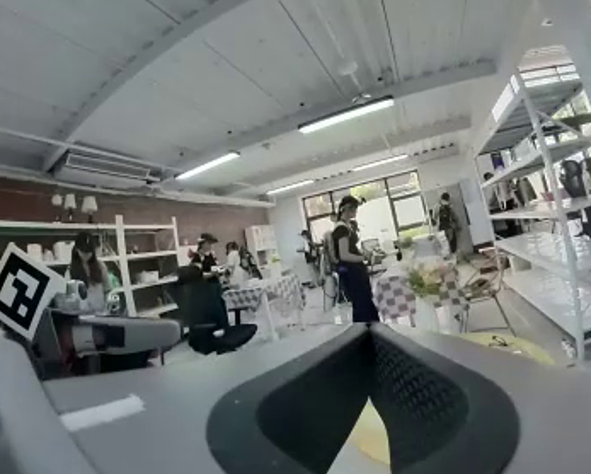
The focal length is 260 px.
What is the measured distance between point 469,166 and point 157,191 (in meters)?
5.589

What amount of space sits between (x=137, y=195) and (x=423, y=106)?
16.422 ft

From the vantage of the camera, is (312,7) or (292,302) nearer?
(312,7)

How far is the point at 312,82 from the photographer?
2.552 metres

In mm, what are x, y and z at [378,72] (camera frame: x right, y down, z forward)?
(855, -1843, 2405)

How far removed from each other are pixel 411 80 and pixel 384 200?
2176 mm

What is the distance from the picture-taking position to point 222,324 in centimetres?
273.2

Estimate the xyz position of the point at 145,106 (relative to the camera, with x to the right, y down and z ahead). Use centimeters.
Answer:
(-171.6, -133.2, 256.7)

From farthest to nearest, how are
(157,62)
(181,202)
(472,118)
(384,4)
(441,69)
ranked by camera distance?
(181,202), (472,118), (441,69), (157,62), (384,4)

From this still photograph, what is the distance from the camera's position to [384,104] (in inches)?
97.08

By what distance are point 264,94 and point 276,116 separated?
565mm

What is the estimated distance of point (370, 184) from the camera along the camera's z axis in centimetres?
436.3

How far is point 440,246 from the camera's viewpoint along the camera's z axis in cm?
196.9

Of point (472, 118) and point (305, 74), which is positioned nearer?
point (305, 74)

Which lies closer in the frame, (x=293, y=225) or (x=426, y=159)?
(x=426, y=159)

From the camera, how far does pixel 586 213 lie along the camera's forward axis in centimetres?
139.4

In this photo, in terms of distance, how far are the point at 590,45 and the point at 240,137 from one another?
396.9 cm

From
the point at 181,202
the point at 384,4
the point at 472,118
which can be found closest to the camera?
the point at 384,4

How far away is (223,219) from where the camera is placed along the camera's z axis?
5134 millimetres

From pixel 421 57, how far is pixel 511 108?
4.346 feet

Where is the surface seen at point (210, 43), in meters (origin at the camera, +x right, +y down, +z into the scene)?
(-0.804, -1.546, 1.830)

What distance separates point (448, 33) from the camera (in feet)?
5.547

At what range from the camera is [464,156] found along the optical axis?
3682 mm
